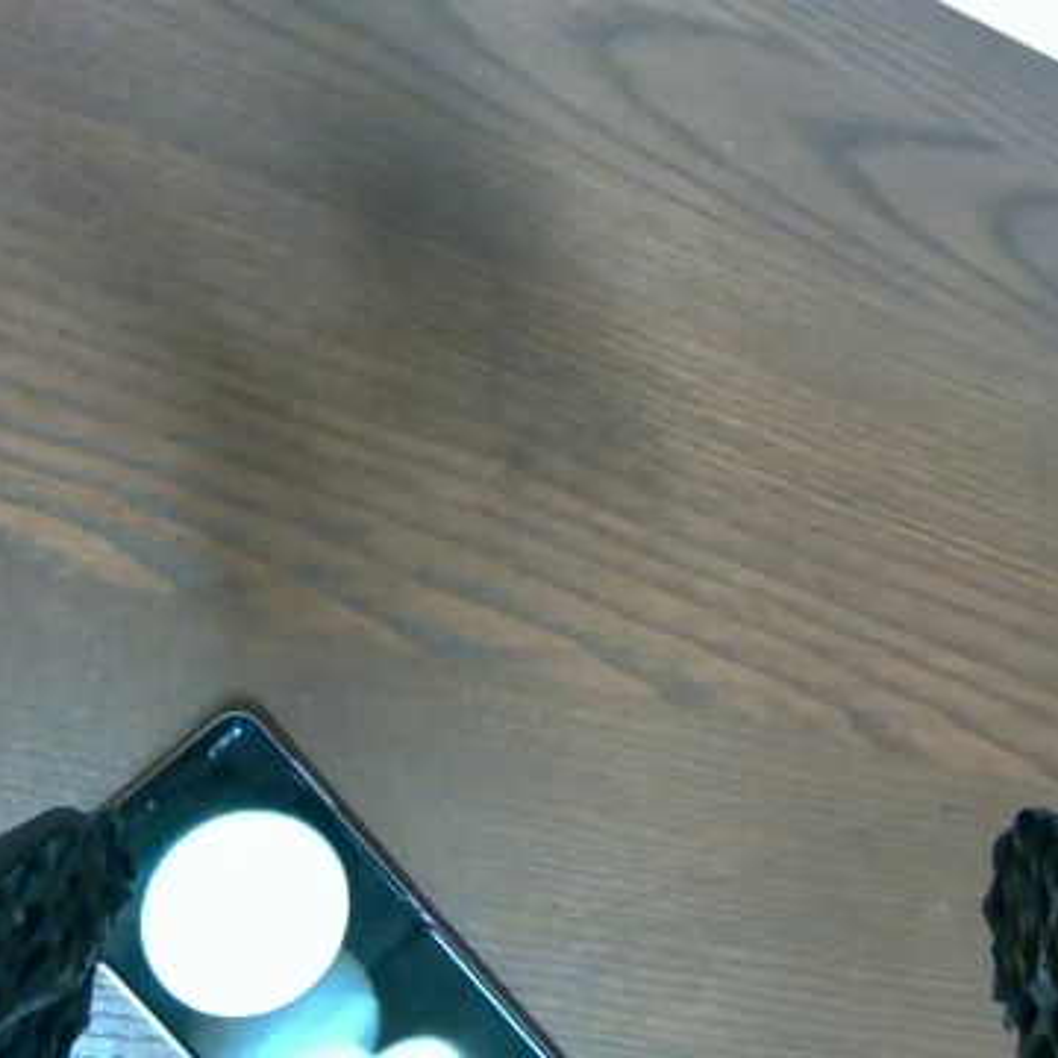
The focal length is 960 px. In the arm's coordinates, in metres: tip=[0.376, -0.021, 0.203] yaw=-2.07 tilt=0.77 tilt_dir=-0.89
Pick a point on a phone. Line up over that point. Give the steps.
Phone: pixel (289, 956)
Going straight down, the gripper lands at: (310, 798)
Gap right in the image: about -0.003 m
Gap up in the image: about -0.044 m
Image right, in the arm's axes = (cos(yaw), sin(yaw)) = (cos(-2.07), sin(-2.07)) = (-0.479, -0.878)
Image up, in the arm's axes = (-sin(yaw), cos(yaw)) = (0.878, -0.479)
Move = gap right * image right + gap up * image up = -0.003 * (-0.479, -0.878) + (-0.044) * (0.878, -0.479) = (-0.037, 0.024) m
Goal = tip + move = (0.376, -0.021) + (-0.037, 0.024) = (0.339, 0.003) m
Distance to move = sqrt((-0.037)^2 + 0.024^2) = 0.044 m
Lined up before the move (within 0.02 m)? 0.044 >= 0.02, so no
